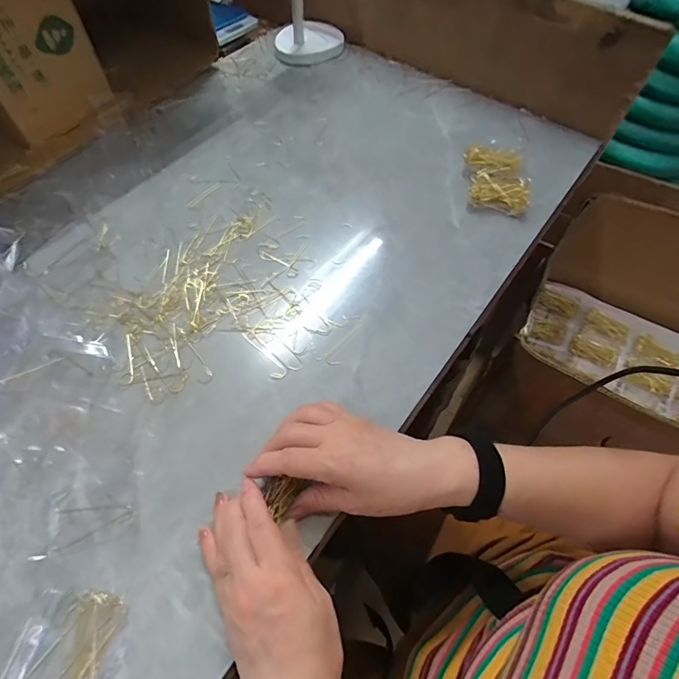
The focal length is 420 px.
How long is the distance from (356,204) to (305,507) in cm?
36.7

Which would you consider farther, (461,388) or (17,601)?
(461,388)

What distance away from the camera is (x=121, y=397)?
393mm

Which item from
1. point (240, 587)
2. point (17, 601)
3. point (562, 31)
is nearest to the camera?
point (240, 587)

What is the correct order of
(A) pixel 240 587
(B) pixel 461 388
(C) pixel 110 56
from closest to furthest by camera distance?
(A) pixel 240 587 → (C) pixel 110 56 → (B) pixel 461 388

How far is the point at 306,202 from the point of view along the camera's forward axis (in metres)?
0.537

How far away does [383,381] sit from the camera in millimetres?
404

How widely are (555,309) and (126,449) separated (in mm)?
727

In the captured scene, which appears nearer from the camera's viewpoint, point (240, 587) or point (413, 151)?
point (240, 587)

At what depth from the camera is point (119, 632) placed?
0.301m

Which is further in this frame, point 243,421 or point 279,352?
point 279,352

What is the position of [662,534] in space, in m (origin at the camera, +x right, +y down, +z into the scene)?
(0.232, 0.140, 0.301)

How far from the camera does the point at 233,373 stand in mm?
406

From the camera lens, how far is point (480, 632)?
36.4 cm

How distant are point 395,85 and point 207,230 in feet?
1.480

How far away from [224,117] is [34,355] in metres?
0.436

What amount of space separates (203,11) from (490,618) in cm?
90.8

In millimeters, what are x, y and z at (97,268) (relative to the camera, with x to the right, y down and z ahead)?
(-273, -81, 473)

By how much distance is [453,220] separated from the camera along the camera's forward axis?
53.3 cm

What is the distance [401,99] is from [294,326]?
47.6cm

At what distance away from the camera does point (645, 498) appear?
312 mm

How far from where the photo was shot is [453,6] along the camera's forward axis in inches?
26.69

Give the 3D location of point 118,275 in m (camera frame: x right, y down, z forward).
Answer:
(-0.248, -0.071, 0.472)
